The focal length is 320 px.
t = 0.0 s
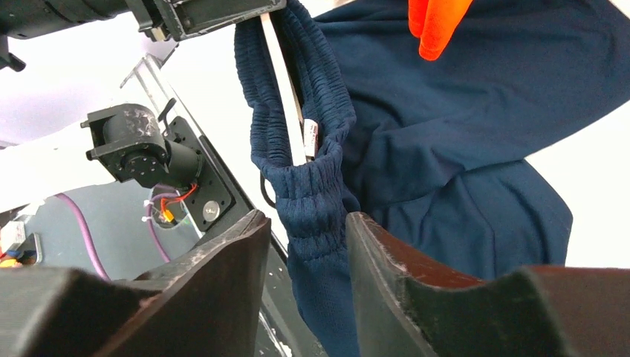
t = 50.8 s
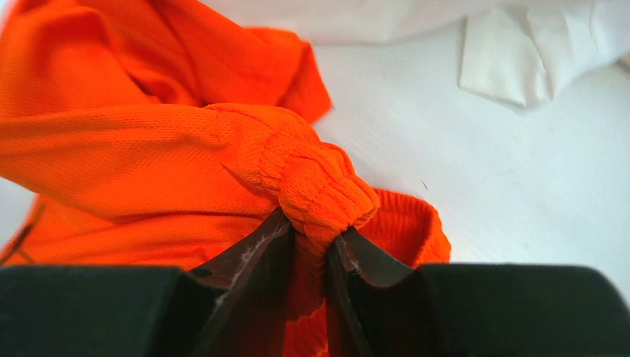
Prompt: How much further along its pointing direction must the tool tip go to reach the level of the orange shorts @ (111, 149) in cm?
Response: 1.7 cm

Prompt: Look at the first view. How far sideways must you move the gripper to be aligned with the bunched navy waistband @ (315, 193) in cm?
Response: right 0.4 cm

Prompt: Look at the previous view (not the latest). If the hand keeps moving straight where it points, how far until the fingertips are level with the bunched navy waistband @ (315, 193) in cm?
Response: 3.7 cm

